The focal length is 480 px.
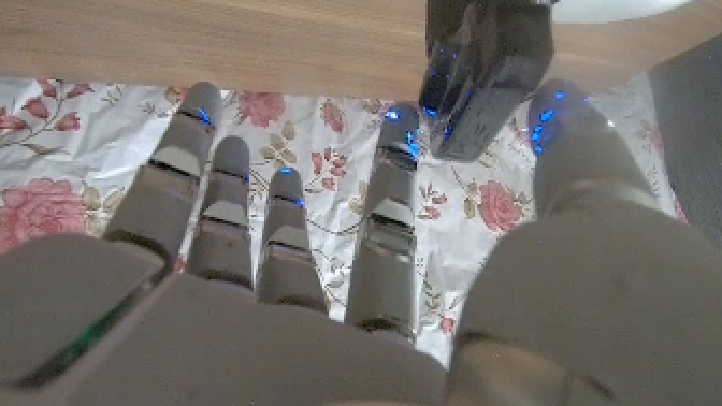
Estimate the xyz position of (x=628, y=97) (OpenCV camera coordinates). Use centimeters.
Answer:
(51.3, -18.7, 91.2)

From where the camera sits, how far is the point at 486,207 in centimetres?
70.8

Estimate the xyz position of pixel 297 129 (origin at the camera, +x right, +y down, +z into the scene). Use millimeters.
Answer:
(-82, -88, 625)

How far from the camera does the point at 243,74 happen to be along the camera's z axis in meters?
0.567

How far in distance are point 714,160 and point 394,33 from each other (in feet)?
5.501

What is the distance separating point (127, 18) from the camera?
43.0 centimetres

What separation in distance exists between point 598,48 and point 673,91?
1397 mm

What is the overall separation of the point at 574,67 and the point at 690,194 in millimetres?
1357

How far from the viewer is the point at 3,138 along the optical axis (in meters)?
0.477

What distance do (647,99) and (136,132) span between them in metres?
0.906

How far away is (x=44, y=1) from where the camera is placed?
0.393m

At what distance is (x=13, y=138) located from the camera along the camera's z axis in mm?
481

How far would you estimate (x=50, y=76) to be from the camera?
0.496 meters

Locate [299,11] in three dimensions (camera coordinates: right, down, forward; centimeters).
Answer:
(-5.9, -17.2, 46.5)

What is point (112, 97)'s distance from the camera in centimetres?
53.2

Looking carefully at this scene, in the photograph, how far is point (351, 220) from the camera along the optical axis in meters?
0.618
